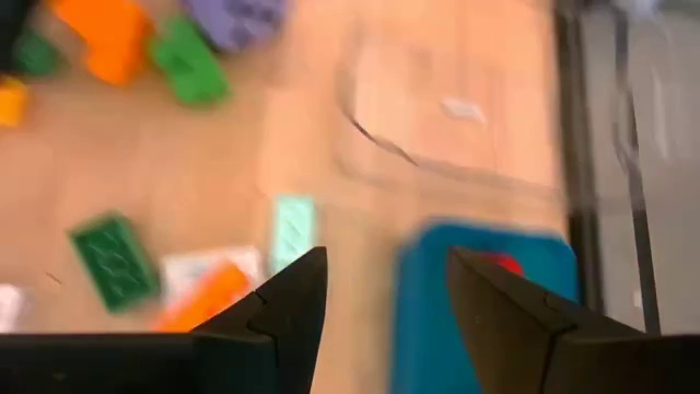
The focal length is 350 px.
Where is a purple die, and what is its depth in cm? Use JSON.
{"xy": [238, 22], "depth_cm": 26.9}
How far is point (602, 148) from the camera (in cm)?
35.0
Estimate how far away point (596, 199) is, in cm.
34.2
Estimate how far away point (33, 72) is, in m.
0.26
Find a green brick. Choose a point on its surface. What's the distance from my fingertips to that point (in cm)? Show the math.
Where the fingertips would meet: at (386, 259), depth ≈ 10.9 cm
Green brick: at (105, 242), depth ≈ 23.9 cm
Forward = object depth − fingertip depth = 23.9 − 10.9 = 13.0 cm
Right of the fingertips ≈ -17.9 cm
Down from the fingertips ≈ 1.1 cm
Total distance = √(forward² + right² + down²) = √(13.0² + (-17.9)² + 1.1²) = 22.1 cm
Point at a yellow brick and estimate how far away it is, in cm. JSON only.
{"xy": [13, 89], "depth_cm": 26.1}
